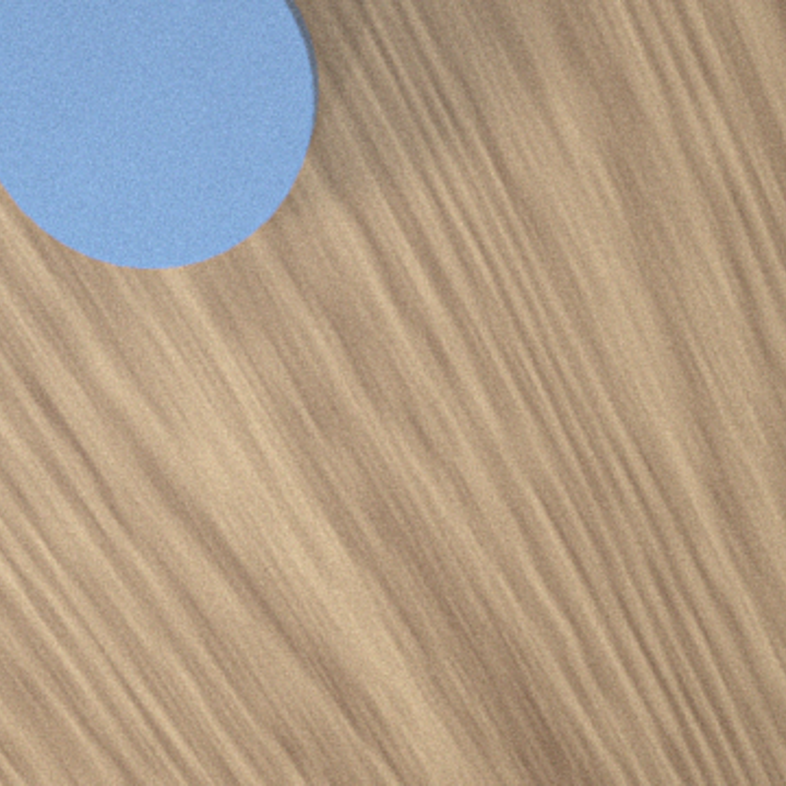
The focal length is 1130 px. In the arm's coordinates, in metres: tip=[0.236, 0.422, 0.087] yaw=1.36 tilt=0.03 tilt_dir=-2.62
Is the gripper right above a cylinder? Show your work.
Cylinder: at (147, 118)
Going straight down, the gripper lands at: (357, 298)
Offset right in the picture ≈ -0.037 m
Offset up in the picture ≈ 0.040 m
Picture right, in the arm's axes = (cos(yaw), sin(yaw)) = (cos(1.36), sin(1.36)) = (0.209, 0.978)
Picture up, in the arm's axes = (-sin(yaw), cos(yaw)) = (-0.978, 0.209)
Move = offset right × picture right + offset up × picture up = -0.037 × (0.209, 0.978) + 0.040 × (-0.978, 0.209) = (-0.047, -0.028) m
New position = tip + move = (0.236, 0.422) + (-0.047, -0.028) = (0.189, 0.394) m
Distance to move = √((-0.047)² + (-0.028)²) = 0.055 m
Lined up (within 0.02 m)? 0.055 ≥ 0.02, so no
